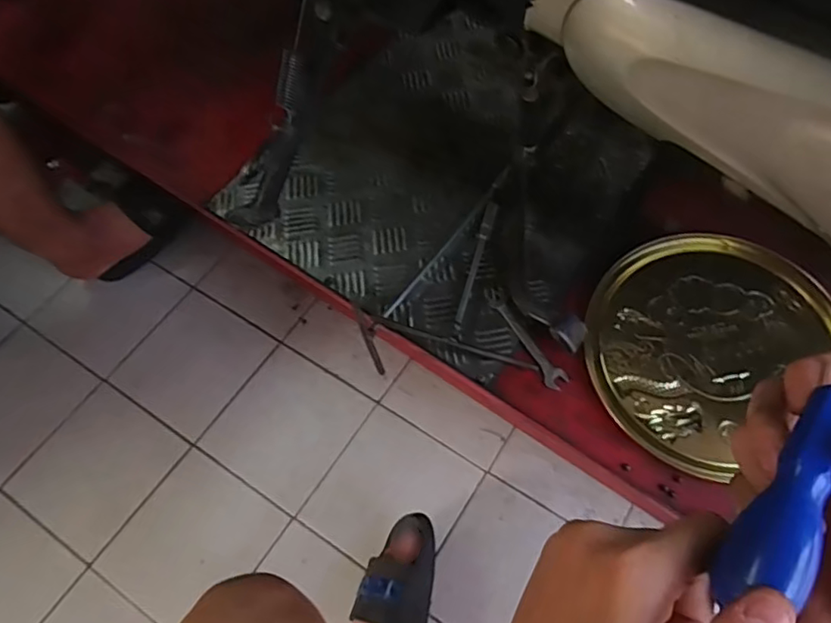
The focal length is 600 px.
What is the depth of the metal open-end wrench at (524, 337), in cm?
60.8
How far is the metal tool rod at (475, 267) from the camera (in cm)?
64.4
